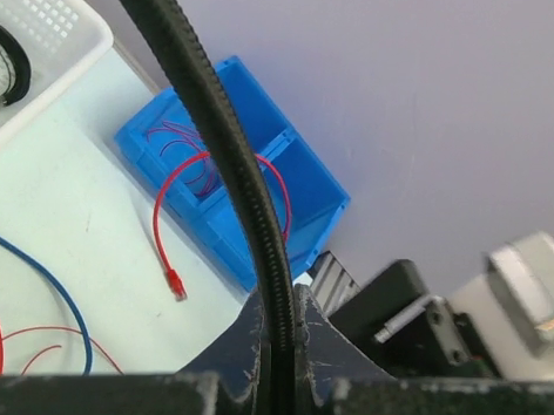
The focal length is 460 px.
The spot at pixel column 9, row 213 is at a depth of 0.51 m.
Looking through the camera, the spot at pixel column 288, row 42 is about 0.71 m away.
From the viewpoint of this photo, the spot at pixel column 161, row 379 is 0.03 m away.
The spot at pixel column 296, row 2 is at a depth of 0.68 m.
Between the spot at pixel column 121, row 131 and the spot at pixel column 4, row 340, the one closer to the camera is the spot at pixel column 4, row 340.
